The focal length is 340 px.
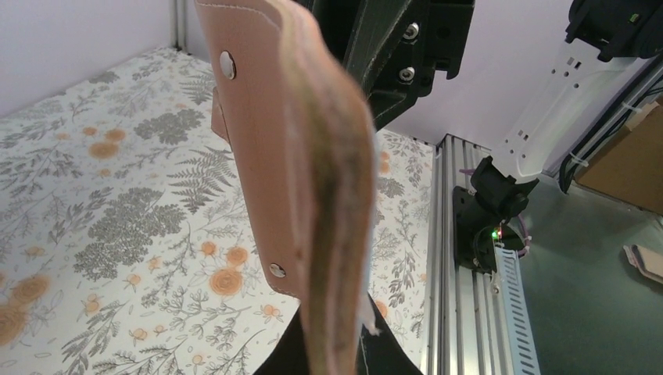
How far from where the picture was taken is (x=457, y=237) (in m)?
0.587

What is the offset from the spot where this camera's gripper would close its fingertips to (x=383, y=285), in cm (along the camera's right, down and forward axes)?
(7.1, 10.8, 39.1)

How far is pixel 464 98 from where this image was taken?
2.611ft

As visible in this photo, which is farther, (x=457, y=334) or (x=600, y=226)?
(x=600, y=226)

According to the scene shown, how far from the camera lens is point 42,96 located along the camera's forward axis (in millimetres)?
579

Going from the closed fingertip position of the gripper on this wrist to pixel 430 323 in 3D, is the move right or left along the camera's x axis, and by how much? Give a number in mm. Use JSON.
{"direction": "right", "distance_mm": 131}

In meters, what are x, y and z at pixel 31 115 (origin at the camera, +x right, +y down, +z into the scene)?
(-0.489, -0.116, 0.543)

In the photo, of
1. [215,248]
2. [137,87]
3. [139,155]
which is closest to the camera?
[215,248]

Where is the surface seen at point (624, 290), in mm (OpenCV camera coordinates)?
(528, 188, 607)

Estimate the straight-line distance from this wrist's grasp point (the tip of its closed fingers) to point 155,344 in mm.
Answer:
350

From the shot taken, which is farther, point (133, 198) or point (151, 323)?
point (133, 198)

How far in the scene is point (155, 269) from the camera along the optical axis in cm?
41.4

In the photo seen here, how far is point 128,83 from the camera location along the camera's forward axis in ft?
2.199

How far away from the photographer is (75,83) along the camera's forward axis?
0.628m

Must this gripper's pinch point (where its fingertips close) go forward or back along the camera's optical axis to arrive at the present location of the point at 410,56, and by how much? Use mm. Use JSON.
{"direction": "forward", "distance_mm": 54}

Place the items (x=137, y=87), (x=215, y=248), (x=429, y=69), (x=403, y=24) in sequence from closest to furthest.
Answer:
(x=403, y=24)
(x=429, y=69)
(x=215, y=248)
(x=137, y=87)

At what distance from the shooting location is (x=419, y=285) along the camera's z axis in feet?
1.651

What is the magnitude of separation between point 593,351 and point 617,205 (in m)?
0.493

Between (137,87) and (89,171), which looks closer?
(89,171)

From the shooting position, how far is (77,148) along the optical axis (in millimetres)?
519

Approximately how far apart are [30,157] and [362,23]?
1.899 ft

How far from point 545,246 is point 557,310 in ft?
0.466

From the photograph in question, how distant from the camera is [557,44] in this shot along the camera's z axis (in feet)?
2.240

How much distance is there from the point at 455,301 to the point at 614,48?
0.367 meters

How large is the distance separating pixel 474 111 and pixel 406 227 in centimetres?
40.0

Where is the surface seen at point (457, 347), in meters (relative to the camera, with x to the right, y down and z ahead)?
(0.165, 0.213, 0.445)

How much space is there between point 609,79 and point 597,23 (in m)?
0.064
